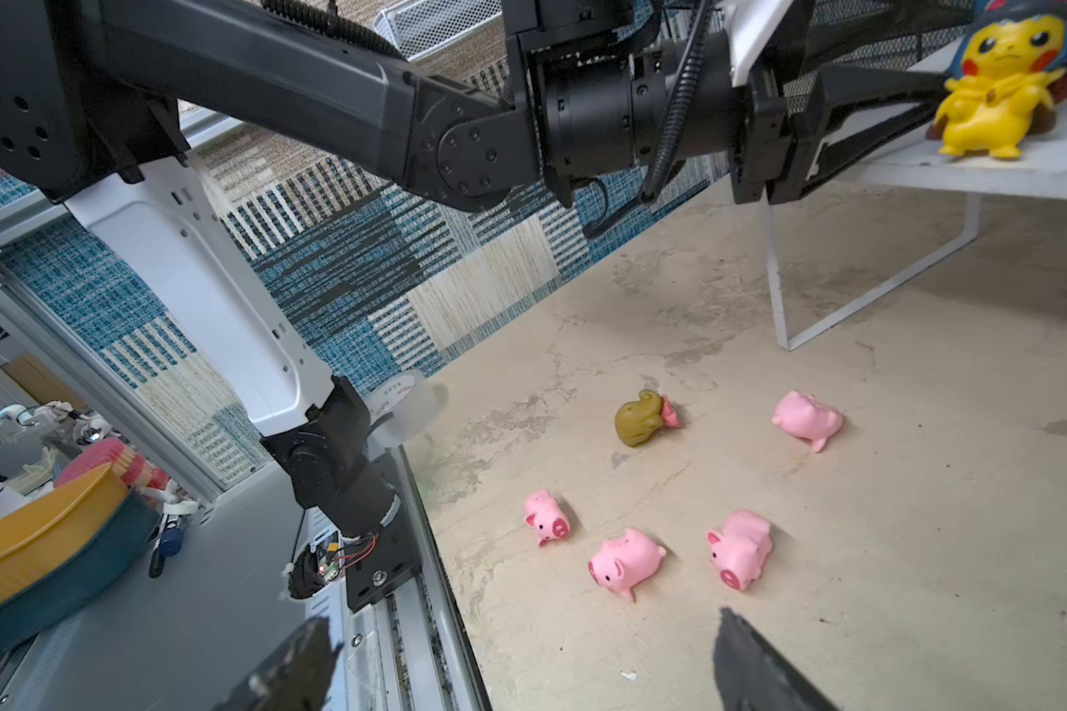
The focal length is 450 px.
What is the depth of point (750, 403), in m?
0.382
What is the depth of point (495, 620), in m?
0.334
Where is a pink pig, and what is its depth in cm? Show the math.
Position in the image: (631, 555)
Opposite edges: (607, 588), (645, 534)
Span in pixels = sqrt((645 - 607)**2 + (588 - 534)**2) = 66 px
Physical span ~ 4.1 cm
Distance from the camera = focal length * physical span / span in pixels = 450 * 4.1 / 66 = 28.0 cm
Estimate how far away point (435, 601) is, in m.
0.373
